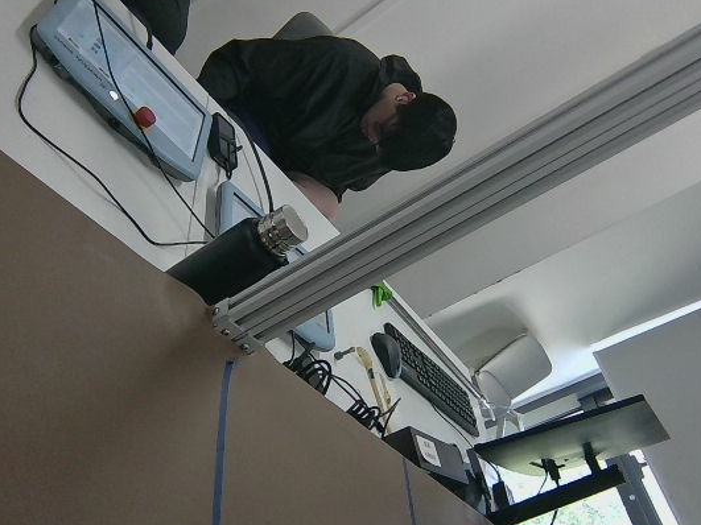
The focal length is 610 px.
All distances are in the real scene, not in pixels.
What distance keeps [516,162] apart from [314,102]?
1.25 metres

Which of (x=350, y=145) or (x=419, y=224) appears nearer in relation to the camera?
(x=419, y=224)

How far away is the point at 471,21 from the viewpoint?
2.48 meters

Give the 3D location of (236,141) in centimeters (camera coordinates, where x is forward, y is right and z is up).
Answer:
(123.9, -22.8, 24.2)

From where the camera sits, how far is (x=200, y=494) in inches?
20.99

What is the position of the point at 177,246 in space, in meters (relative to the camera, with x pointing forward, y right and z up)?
(0.882, -0.249, 0.024)

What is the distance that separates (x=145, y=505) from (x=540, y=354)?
242.0 centimetres

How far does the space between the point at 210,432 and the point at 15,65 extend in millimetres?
534

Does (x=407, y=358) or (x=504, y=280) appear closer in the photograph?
(x=407, y=358)

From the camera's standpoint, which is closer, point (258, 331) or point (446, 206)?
point (446, 206)

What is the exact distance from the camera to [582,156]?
561 mm

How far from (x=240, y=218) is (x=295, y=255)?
0.15 metres

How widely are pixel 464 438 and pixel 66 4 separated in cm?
127.7

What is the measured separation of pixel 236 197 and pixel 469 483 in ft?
2.62

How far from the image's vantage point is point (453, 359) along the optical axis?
6.012ft

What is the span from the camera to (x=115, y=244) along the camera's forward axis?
1.962 feet

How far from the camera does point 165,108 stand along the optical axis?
39.06 inches

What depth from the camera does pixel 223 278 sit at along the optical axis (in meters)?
0.70

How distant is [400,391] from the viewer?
135.6cm

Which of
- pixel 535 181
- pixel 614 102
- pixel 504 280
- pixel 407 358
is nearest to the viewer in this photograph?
pixel 614 102

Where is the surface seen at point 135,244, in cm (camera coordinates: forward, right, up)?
(80.0, -28.2, 2.3)

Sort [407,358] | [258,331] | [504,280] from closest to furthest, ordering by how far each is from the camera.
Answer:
[258,331] < [407,358] < [504,280]

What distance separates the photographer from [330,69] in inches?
67.64
